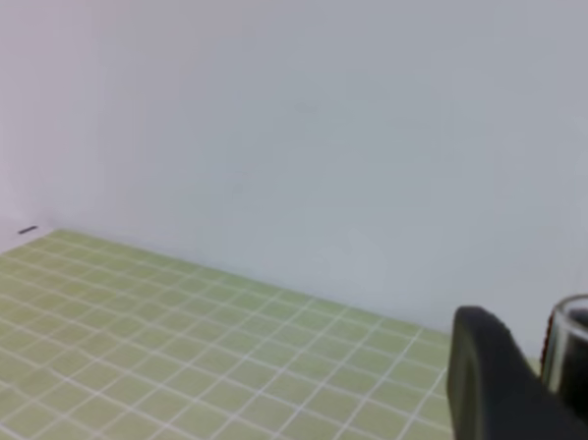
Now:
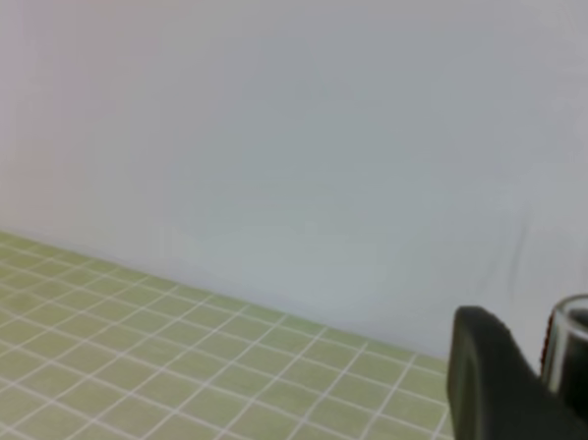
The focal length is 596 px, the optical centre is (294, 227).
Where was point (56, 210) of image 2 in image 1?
[168, 225]
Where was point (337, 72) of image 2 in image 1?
[427, 103]
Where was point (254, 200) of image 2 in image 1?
[350, 216]
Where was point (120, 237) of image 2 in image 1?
[227, 248]
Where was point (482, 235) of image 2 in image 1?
[569, 247]
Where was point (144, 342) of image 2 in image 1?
[262, 346]
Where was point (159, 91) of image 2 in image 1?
[261, 122]
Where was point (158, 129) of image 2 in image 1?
[261, 154]
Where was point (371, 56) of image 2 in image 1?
[459, 89]
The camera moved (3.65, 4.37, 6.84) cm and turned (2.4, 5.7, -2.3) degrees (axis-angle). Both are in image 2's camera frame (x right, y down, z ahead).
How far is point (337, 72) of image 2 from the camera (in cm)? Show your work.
Match in image 1: (427, 103)
Lens distortion: small
Without the rotation = (427, 103) rotated by (-2.4, -5.7, 2.3) degrees = (369, 135)
Parallax in y = 135 − 72 = 63 px
Pixels from centre = 135 − 227 = -92 px
Depth = (focal length × move down − pixels from centre × move ahead) / parallax = (596 × 4.37 − (-92) × 6.84) / 63 = (2604.52 − (-629.28)) / 63 = 3233.8 / 63 = 51.3 cm
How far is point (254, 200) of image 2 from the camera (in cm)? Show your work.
Match in image 1: (350, 216)
Lens distortion: small
Without the rotation = (350, 216) rotated by (-2.4, -5.7, 2.3) degrees = (290, 242)
Parallax in y = 242 − 200 = 42 px
Pixels from centre = 242 − 227 = 15 px
Depth = (focal length × move down − pixels from centre × move ahead) / parallax = (596 × 4.37 − 15 × 6.84) / 42 = (2604.52 − 102.6) / 42 = 2501.92 / 42 = 59.6 cm
